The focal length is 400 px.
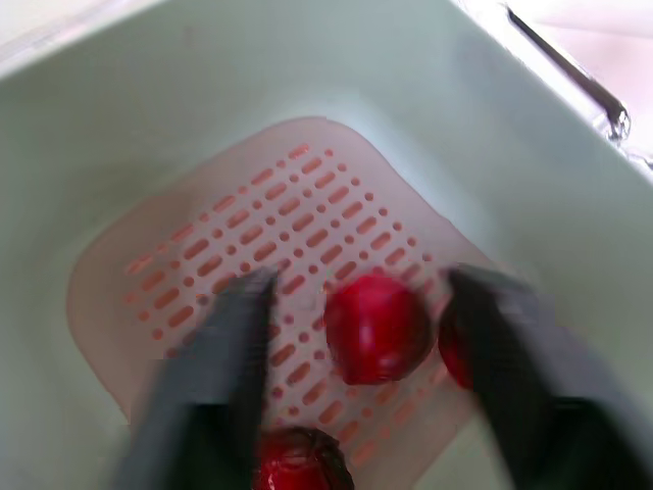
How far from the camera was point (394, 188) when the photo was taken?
0.152 metres

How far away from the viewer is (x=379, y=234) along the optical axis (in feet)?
0.488

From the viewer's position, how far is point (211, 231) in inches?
5.60

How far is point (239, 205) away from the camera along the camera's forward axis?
145mm

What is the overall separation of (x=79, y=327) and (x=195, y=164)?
2.56 inches

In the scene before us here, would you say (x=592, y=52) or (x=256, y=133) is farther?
(x=592, y=52)

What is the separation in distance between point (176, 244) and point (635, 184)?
0.437ft

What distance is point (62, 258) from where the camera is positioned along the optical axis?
13.0cm

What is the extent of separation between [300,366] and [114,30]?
0.342 ft

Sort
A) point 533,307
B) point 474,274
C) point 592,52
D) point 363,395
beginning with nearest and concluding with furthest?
1. point 533,307
2. point 474,274
3. point 363,395
4. point 592,52

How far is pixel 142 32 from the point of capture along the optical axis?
95 mm

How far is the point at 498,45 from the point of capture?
0.101 metres

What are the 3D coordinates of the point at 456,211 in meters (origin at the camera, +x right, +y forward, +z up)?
(0.045, 0.140, 0.012)

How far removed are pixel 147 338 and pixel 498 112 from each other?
12.5 centimetres

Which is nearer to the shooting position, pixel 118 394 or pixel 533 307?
pixel 533 307

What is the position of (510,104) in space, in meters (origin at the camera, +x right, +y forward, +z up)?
(0.047, 0.103, 0.037)

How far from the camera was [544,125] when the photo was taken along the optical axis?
100mm

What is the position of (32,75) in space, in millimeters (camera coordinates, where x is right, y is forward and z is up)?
(-64, 86, 37)

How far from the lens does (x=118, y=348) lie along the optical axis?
0.127 metres

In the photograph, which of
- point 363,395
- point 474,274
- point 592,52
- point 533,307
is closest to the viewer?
point 533,307

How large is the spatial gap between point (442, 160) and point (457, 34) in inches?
1.57

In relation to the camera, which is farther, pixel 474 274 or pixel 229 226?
pixel 229 226

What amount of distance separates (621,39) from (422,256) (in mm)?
171
